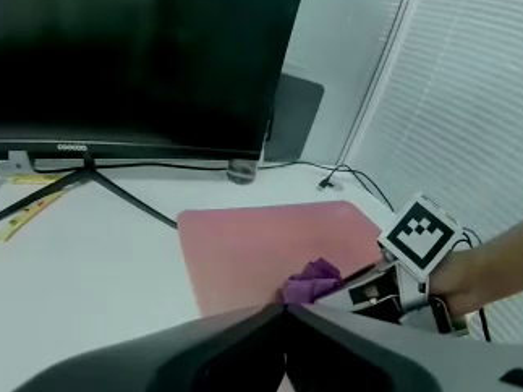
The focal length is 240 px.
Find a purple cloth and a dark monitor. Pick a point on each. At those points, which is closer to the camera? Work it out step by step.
Purple cloth: pixel (318, 281), depth ≈ 30.2 cm
Dark monitor: pixel (114, 17), depth ≈ 23.9 cm
Depths: 23.9 < 30.2
Answer: dark monitor
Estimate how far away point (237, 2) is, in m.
0.30
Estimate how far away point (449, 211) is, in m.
0.60
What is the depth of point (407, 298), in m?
0.22
